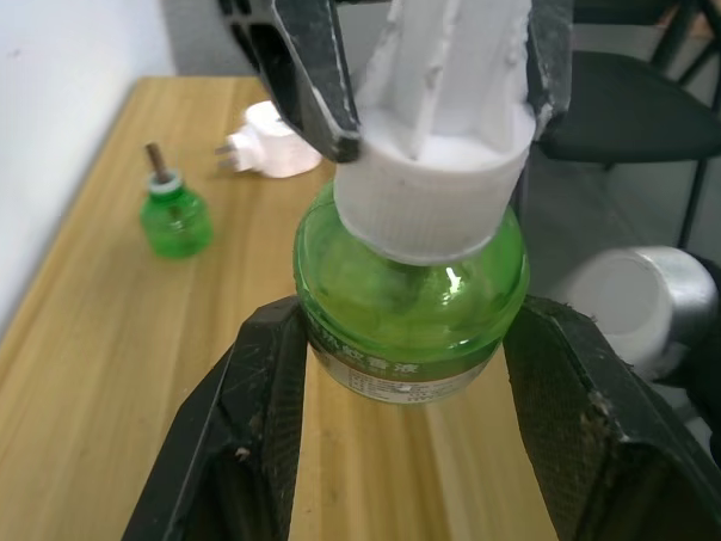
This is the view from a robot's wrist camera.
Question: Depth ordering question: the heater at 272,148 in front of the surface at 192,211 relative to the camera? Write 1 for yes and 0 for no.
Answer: 0

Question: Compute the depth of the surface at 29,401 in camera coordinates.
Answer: around 24.2 cm

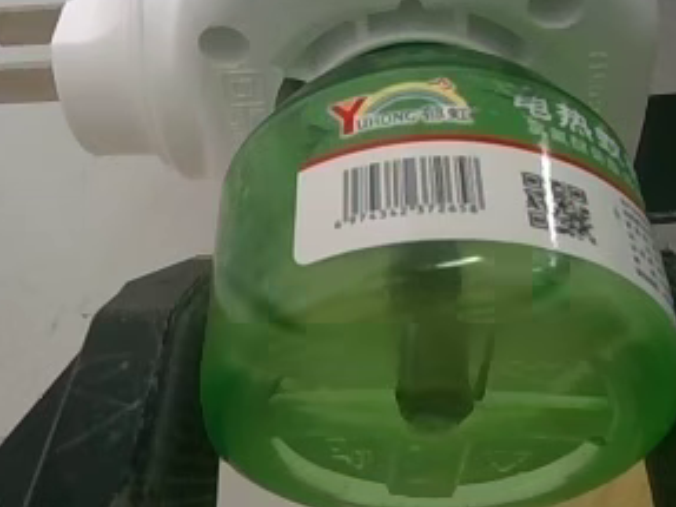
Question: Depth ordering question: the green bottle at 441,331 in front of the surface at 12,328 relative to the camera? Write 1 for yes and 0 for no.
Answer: 1

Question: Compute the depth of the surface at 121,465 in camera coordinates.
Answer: around 6.4 cm

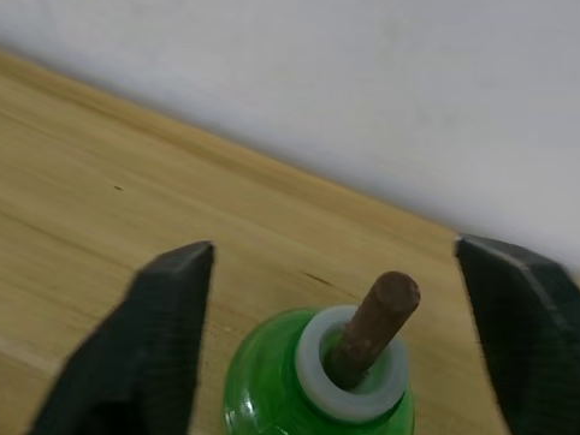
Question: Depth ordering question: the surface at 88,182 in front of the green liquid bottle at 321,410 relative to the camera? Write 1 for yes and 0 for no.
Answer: 0

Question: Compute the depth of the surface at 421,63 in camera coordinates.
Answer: around 16.7 cm

